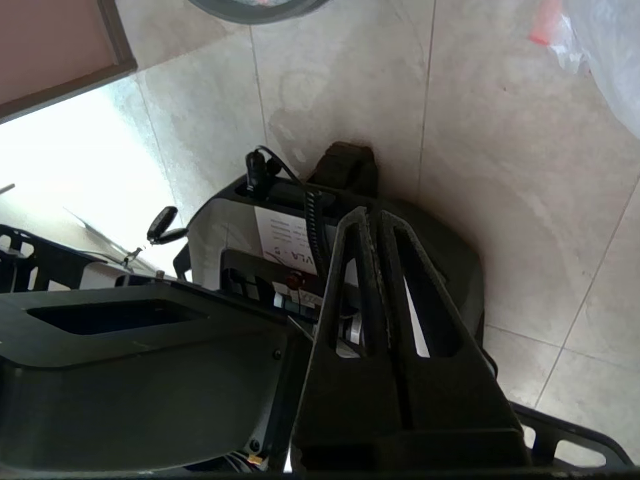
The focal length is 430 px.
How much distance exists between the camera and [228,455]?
39.9 cm

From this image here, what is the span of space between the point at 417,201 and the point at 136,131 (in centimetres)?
67.6

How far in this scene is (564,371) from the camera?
0.790m

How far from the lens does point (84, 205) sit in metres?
1.338

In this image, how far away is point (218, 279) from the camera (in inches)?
28.34

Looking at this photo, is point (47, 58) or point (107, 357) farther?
point (47, 58)

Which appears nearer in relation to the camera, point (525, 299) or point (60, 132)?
point (525, 299)

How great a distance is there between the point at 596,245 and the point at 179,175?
0.858 meters

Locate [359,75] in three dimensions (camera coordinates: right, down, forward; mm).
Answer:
(60, -252, 657)

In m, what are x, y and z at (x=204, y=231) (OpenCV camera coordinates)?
(-0.177, -0.014, 0.670)

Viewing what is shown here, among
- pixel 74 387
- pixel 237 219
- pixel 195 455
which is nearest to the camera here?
pixel 74 387

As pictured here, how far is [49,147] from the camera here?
1242 millimetres

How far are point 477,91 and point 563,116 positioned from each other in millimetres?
117

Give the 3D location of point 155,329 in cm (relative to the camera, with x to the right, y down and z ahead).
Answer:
(-12.7, 6.9, 33.8)

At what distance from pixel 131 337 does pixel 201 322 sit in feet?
0.270

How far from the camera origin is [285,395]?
1.394 ft

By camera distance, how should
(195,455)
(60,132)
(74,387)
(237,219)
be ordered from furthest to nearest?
(60,132), (237,219), (195,455), (74,387)

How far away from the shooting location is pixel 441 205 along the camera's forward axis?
2.356 feet

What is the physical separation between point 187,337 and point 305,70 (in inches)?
20.02

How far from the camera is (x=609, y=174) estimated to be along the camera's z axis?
563 mm

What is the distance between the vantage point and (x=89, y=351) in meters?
0.275

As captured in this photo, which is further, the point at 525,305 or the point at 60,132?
the point at 60,132

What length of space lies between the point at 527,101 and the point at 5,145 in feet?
4.833
